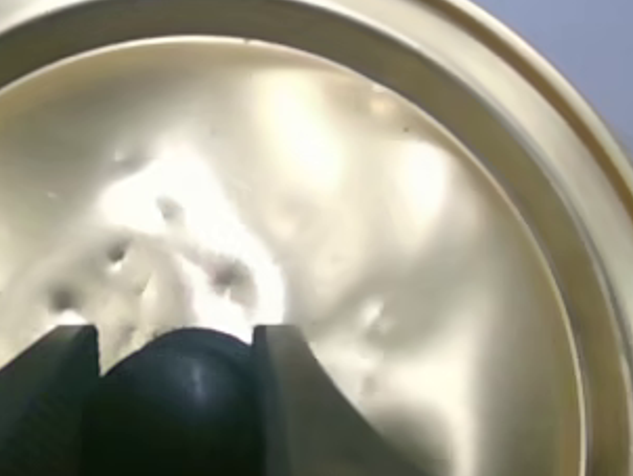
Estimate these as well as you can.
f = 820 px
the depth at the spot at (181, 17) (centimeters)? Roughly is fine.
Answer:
It's about 16 centimeters away.
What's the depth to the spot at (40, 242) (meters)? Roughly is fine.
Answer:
That's 0.16 meters.
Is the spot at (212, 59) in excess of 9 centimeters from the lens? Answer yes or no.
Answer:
Yes.
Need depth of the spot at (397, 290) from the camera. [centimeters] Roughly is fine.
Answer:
It's 16 centimeters away.
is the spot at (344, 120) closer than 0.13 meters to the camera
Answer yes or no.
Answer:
No.
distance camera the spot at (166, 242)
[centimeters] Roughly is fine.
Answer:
The spot at (166, 242) sits about 16 centimeters away.
